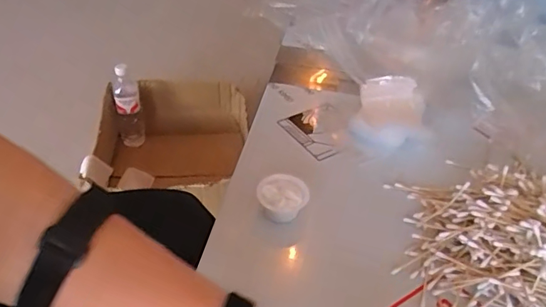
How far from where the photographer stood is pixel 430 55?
701 mm

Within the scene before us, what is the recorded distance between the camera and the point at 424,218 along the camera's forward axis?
19.59 inches

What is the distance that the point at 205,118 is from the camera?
126.3 cm

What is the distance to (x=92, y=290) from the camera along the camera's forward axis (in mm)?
273

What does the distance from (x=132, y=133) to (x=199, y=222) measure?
2.637 ft

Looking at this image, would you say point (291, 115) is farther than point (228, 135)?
No

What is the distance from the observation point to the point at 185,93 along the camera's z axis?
1.245 metres

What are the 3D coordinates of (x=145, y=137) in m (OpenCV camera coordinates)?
(-0.346, -0.043, 1.270)

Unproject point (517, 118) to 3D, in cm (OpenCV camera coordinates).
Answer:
(32.0, -4.6, 61.3)

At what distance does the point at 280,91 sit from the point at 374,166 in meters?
0.193

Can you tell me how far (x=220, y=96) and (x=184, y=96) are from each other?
3.79 inches

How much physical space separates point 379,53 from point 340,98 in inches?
3.72

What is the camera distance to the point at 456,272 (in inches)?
17.49

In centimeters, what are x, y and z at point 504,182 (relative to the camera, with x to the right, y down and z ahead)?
(23.3, 2.9, 47.1)

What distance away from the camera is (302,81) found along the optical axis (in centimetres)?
72.6

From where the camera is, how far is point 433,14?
0.769m

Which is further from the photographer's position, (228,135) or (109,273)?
(228,135)

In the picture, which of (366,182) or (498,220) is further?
(366,182)

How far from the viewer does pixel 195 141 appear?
1276 mm

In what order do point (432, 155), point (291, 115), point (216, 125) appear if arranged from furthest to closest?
1. point (216, 125)
2. point (291, 115)
3. point (432, 155)

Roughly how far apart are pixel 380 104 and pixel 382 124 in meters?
0.035

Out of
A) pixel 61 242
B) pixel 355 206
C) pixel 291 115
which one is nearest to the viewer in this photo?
pixel 61 242

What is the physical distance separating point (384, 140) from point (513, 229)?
8.01 inches
